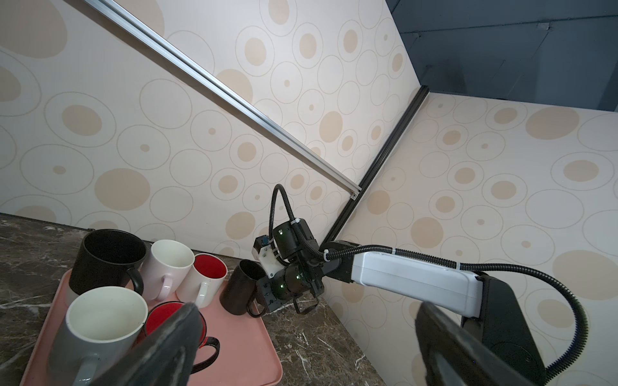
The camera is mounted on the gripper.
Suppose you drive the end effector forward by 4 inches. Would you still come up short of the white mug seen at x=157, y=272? yes
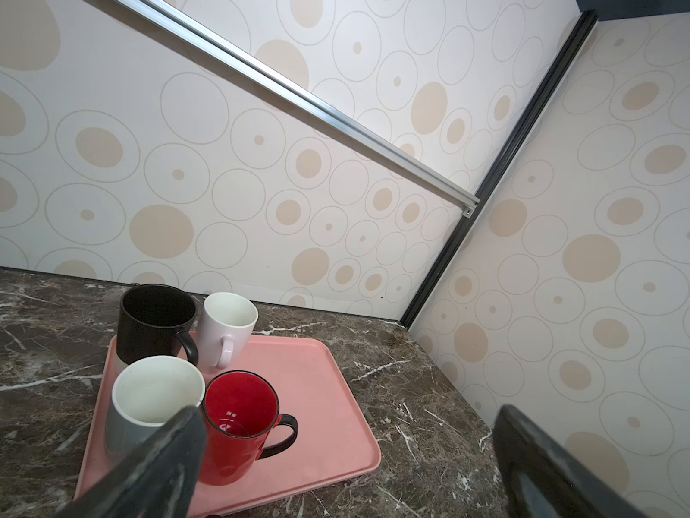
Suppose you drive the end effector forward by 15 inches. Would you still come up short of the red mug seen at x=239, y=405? no
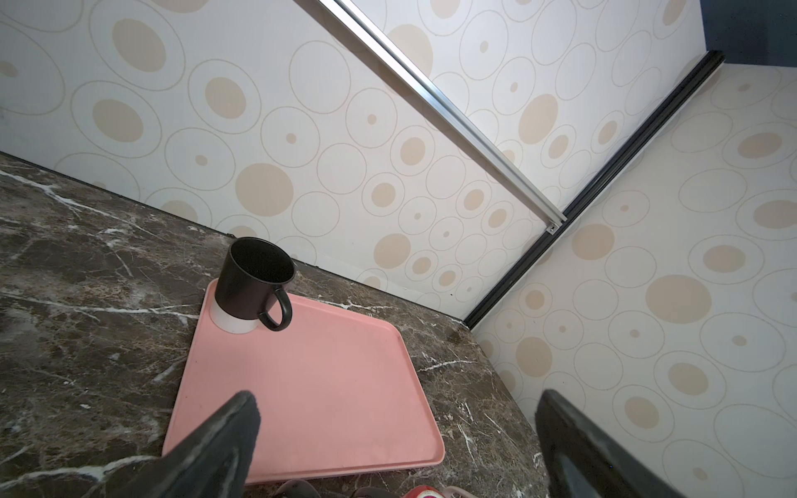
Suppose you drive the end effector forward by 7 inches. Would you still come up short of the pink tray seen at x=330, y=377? yes
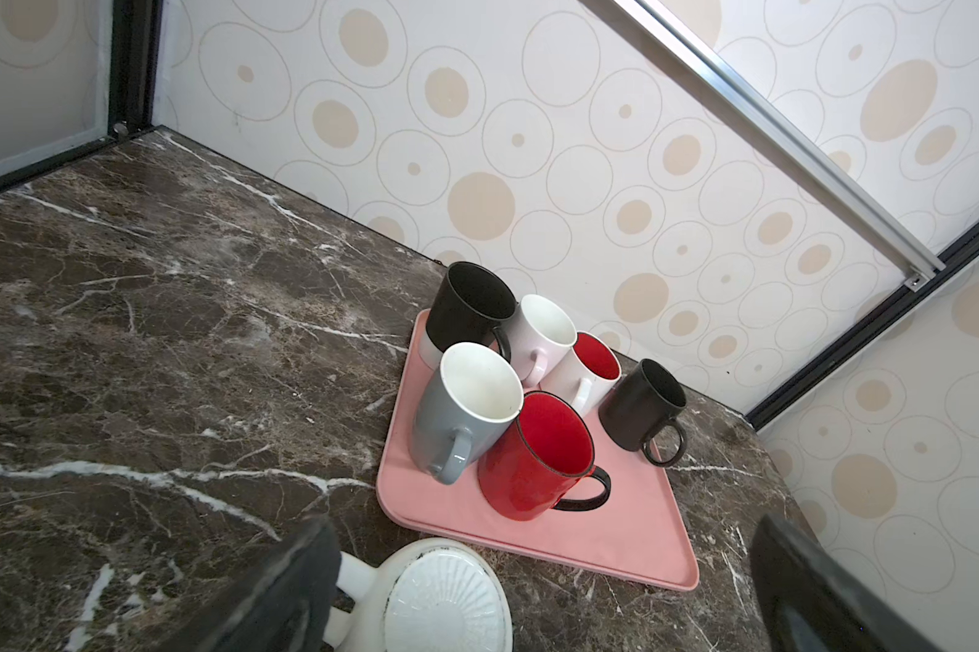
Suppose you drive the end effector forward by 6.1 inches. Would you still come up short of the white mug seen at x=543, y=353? yes
